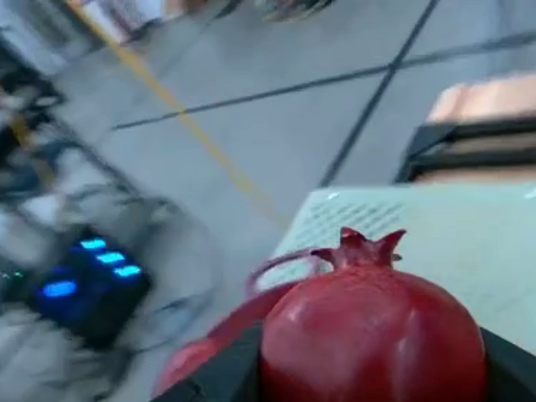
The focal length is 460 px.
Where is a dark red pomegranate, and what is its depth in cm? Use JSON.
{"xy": [373, 373], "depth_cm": 7.2}
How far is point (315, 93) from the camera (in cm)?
280.5
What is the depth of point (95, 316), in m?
2.182
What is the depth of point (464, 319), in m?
0.083
